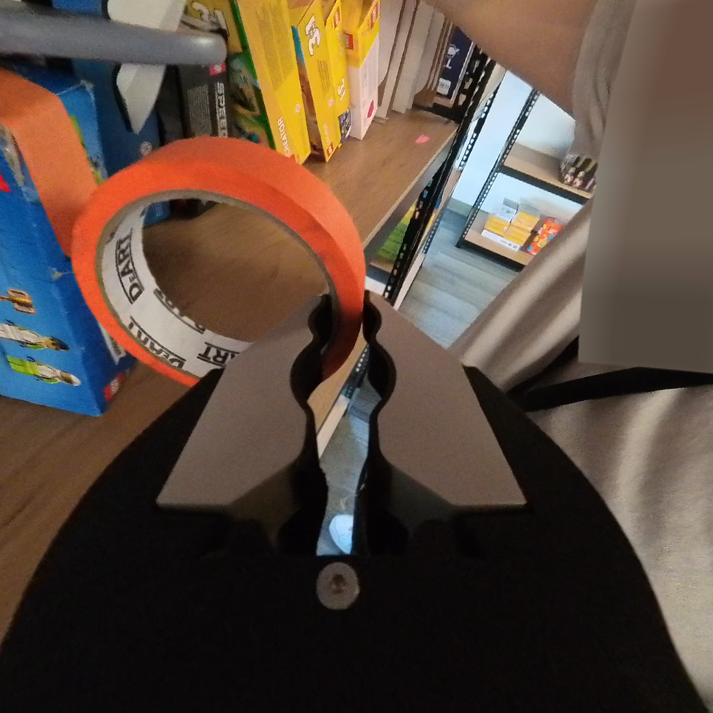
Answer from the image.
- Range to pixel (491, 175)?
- about 2.441 m
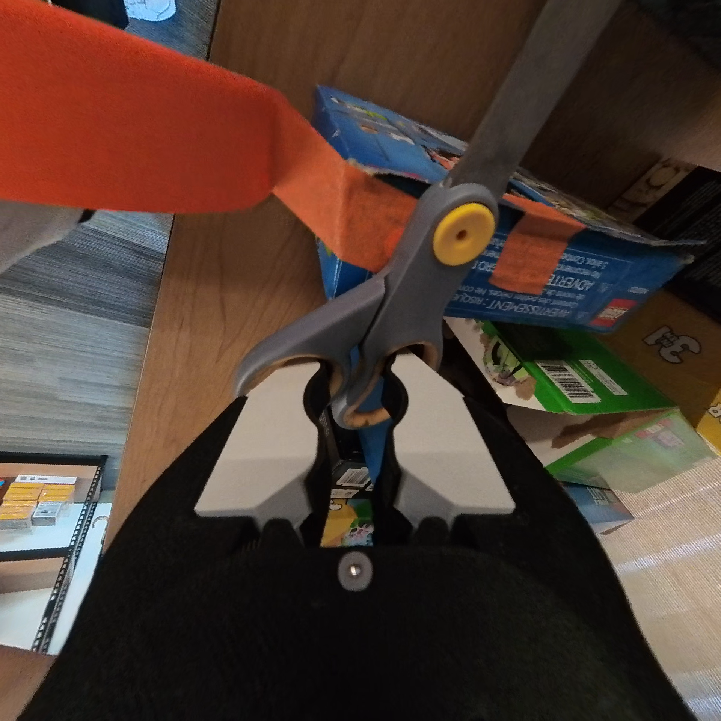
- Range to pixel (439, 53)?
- about 0.182 m
